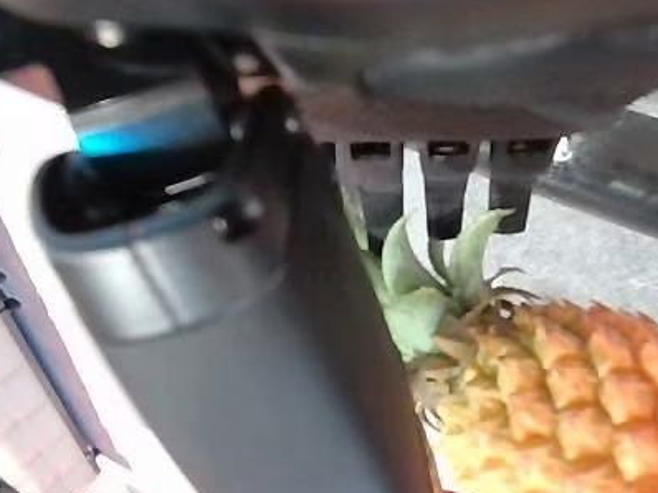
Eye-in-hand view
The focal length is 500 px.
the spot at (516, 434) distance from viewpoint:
13.6 centimeters
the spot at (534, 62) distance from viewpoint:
5.4 centimeters
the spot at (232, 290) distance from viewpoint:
5.4 centimeters
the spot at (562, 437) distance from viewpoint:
13.0 centimeters
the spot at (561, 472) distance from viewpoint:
12.6 centimeters
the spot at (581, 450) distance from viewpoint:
12.6 centimeters
